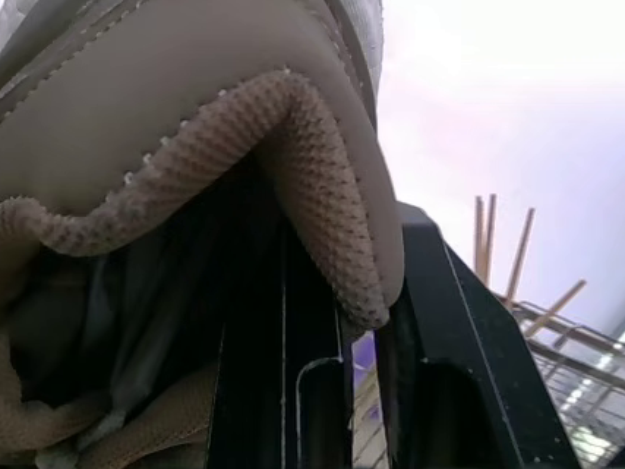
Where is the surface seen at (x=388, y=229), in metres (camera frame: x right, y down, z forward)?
(0.009, -0.001, 0.066)

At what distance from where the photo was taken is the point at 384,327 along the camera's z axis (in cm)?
7.0

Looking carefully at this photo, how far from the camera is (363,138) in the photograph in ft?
0.204

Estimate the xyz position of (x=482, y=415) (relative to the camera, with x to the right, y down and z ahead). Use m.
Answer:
(0.017, 0.018, 0.061)

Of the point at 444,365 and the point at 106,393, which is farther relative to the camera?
the point at 106,393

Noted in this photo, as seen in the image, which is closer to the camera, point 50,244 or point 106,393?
point 50,244

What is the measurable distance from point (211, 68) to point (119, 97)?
0.035 feet

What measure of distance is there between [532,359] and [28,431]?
0.224 feet

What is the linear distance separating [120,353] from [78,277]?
1.4cm

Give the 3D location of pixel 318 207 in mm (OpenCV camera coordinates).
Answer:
(1, -3, 62)

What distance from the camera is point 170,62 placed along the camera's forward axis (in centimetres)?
5.8

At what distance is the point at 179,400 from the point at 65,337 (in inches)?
0.75

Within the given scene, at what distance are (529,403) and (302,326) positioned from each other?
0.025m

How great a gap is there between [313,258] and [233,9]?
0.097ft

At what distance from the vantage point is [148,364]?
0.085m

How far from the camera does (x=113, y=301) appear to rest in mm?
84

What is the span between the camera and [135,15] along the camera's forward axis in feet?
0.207

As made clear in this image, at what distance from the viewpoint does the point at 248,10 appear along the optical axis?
6.1cm

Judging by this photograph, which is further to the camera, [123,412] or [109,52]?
[123,412]

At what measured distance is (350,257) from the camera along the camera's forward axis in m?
0.064

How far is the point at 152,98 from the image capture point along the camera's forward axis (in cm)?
5.7
